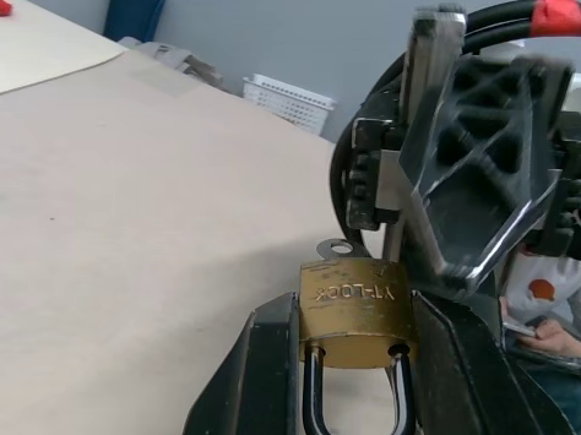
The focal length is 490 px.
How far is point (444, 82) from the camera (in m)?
0.098
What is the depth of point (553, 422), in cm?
6.7
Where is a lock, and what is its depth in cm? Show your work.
Pixel: (356, 304)
Edge pixels: (356, 257), (359, 368)
Size in pixels = sqrt((359 - 356)^2 + (368 - 257)^2) = 111 px
Physical size: about 2.5 cm
Distance = focal length * physical size / size in pixels = 490 * 2.5 / 111 = 11.0 cm
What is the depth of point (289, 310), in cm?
9.3
